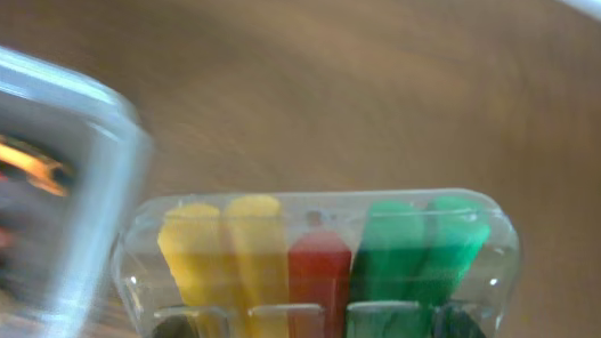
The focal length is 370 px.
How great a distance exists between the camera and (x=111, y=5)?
0.283m

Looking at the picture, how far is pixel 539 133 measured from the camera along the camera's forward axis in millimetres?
340

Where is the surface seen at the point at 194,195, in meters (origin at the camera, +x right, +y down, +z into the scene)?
(-0.082, 0.021, 0.291)

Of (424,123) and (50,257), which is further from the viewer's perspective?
(424,123)

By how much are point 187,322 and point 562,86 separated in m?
0.403

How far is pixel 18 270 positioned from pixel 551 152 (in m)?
0.457

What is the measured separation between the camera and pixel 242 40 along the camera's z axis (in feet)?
0.979

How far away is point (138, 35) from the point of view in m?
0.286

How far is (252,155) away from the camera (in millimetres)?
298

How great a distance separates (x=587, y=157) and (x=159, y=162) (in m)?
0.394

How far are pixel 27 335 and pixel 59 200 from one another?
0.329 ft

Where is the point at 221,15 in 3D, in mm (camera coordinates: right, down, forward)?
(-61, -120, 296)

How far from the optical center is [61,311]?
10.79 inches

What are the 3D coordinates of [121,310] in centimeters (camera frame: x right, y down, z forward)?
(-13.5, 10.7, 28.1)

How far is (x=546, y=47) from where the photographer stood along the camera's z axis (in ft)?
1.123

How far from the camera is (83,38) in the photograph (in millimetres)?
280

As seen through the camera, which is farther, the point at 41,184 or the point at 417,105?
the point at 417,105

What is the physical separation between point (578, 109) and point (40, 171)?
0.468 meters

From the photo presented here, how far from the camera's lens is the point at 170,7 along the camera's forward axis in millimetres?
290

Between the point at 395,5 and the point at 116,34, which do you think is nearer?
the point at 116,34

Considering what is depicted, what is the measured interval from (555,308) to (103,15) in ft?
1.540
